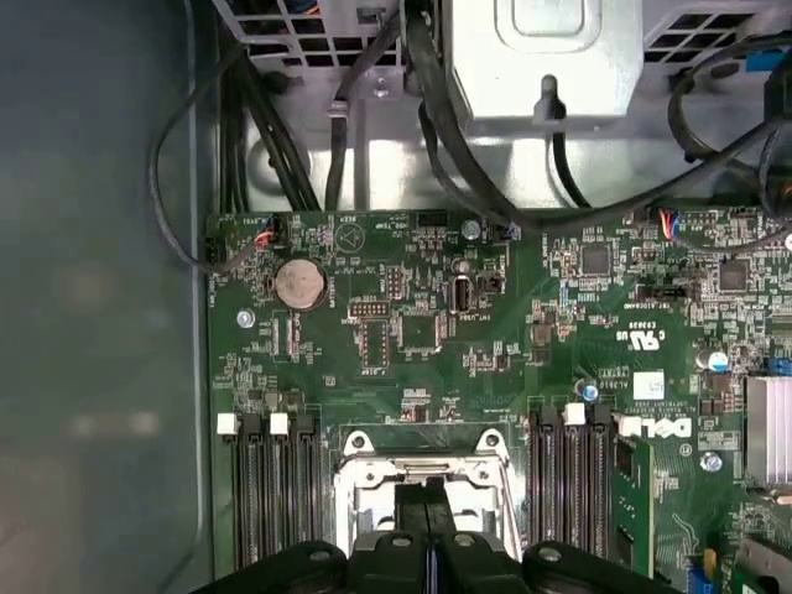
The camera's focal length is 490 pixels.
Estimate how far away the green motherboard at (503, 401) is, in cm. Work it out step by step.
Actual size ≈ 22.5 cm
Edges: (212, 401), (745, 401)
Apparent size = 745 - 212 = 533 px
Depth = focal length × actual size / apparent size = 490 × 22.5 / 533 = 20.7 cm
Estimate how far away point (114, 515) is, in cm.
14.1
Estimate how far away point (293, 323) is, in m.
0.21
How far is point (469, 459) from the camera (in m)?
0.20
